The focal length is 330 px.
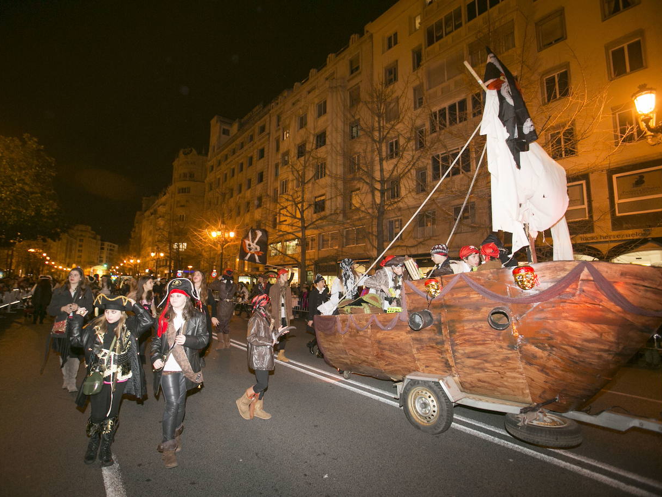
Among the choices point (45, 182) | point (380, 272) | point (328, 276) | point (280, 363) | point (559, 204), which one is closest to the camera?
point (559, 204)

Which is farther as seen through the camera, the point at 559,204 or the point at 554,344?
the point at 559,204

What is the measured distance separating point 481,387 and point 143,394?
397 cm

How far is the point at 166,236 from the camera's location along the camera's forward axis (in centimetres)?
5508

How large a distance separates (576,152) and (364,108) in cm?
1524

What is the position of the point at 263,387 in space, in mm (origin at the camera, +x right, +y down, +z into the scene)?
(-966, 1971, 4614)

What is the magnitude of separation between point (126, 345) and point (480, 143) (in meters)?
13.6

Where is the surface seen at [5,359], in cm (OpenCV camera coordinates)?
(-774, 264, 743)

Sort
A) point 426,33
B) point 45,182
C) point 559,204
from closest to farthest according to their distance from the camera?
1. point 559,204
2. point 45,182
3. point 426,33

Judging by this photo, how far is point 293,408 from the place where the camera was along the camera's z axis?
5.09 metres

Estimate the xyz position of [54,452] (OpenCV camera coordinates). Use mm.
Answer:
(-3095, 2276, 3520)

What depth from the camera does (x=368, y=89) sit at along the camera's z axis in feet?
82.0

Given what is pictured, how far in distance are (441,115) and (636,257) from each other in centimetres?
1319

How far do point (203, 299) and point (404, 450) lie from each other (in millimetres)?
4352

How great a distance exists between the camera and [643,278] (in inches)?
112

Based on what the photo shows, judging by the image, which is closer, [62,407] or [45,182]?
[62,407]

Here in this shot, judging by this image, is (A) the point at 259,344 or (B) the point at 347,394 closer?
(A) the point at 259,344

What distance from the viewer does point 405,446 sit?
3.92 meters

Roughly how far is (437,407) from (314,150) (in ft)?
83.5

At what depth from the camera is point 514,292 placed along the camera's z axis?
339cm

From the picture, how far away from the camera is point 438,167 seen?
65.8 feet

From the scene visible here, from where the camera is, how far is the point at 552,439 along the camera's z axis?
10.8 feet

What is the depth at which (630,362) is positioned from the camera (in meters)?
8.76
